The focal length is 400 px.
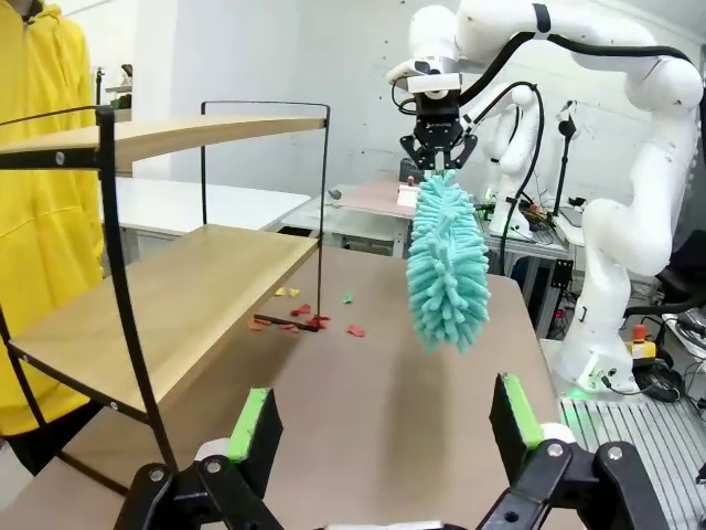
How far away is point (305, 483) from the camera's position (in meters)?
0.382

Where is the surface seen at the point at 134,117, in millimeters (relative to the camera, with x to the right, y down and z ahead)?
(-1149, -804, 1769)

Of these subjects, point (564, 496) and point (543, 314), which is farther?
point (543, 314)

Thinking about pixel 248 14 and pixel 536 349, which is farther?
pixel 248 14

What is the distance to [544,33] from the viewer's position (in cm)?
51.9

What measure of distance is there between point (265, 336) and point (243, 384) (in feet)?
0.406

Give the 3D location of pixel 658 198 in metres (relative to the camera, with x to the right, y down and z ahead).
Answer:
(0.561, -0.134, 0.575)

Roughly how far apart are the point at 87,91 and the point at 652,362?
140.2 cm

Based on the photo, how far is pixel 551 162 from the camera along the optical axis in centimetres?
281.8

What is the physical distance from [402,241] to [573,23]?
1435 mm

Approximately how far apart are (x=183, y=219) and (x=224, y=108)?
48.67 inches

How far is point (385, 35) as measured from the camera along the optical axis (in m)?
3.020

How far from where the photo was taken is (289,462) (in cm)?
40.7

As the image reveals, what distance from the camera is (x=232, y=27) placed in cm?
201.5

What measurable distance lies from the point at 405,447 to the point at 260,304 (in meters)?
0.238

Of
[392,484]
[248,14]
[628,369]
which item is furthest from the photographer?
[248,14]

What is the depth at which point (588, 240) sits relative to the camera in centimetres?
74.8

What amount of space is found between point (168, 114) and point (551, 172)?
2.640 meters

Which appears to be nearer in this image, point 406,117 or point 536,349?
point 536,349

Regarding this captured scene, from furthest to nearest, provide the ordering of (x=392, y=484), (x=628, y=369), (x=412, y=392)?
(x=628, y=369), (x=412, y=392), (x=392, y=484)

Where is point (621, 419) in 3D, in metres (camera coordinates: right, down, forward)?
(0.563, 0.310, 0.665)

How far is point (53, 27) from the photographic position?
0.429m

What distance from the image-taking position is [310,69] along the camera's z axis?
321.3 cm
